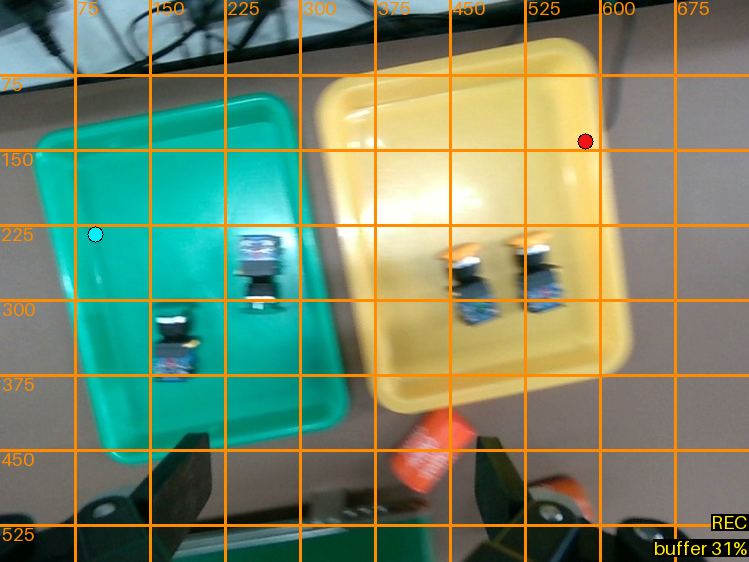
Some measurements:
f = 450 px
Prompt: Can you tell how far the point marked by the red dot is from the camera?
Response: 17.4 inches

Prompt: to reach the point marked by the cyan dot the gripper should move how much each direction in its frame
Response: left 10.9 inches; up 2.9 inches; forward 12.3 inches

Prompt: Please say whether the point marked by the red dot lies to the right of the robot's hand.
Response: yes

